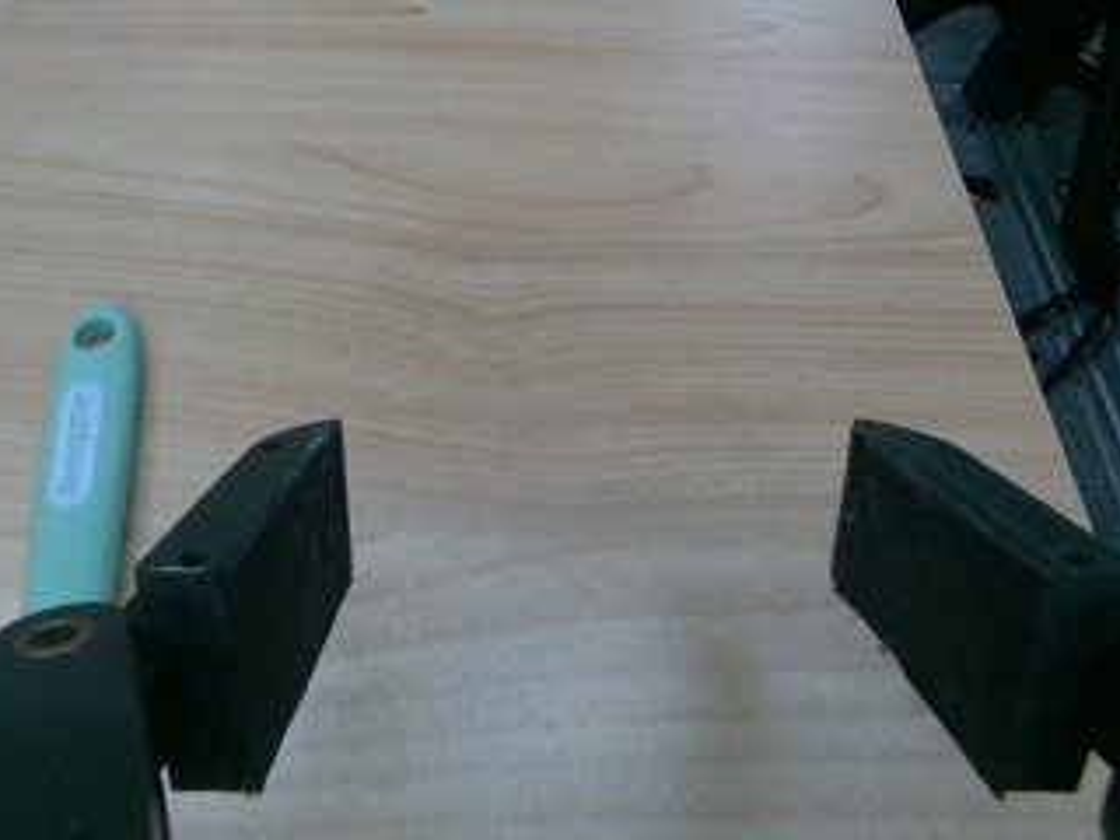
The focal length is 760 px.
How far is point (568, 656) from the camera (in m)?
0.124
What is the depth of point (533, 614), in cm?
12.7
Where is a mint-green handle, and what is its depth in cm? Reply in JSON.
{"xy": [82, 491], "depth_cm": 12.6}
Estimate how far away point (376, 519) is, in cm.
13.4
